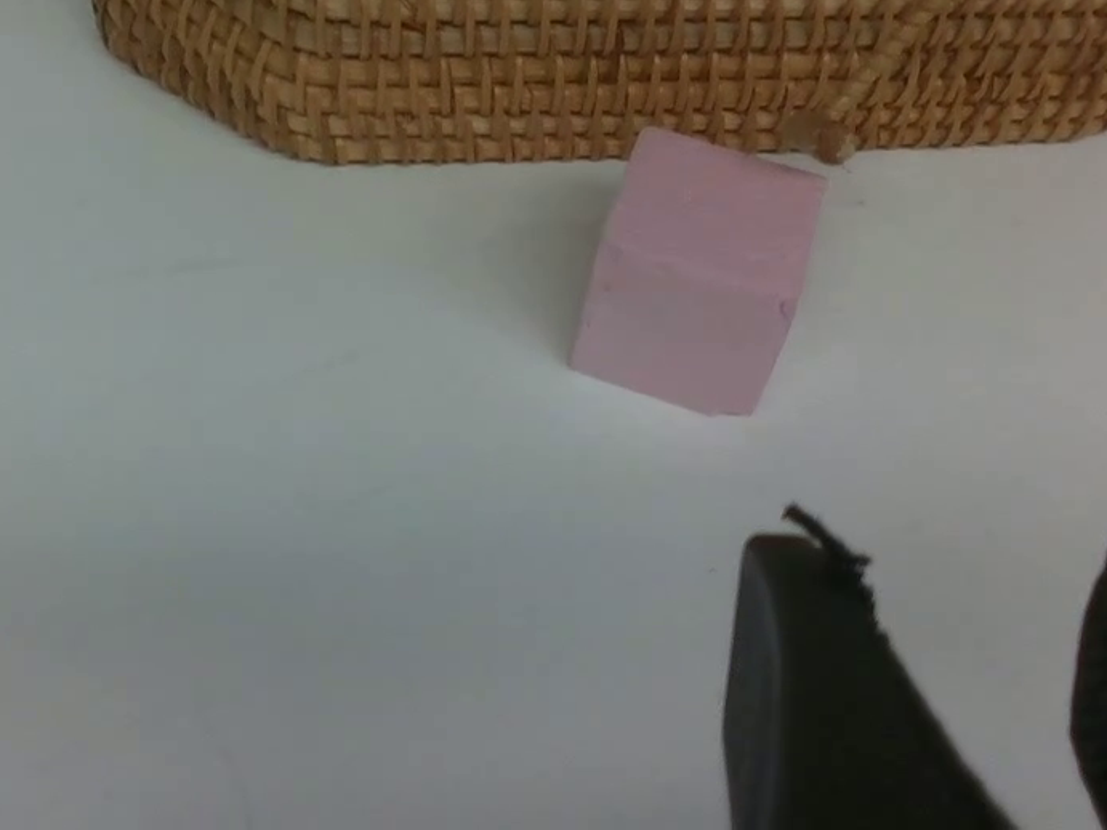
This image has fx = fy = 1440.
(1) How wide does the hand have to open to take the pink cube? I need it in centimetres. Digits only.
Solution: 3.4
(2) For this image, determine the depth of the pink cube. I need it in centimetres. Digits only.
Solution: 25.1
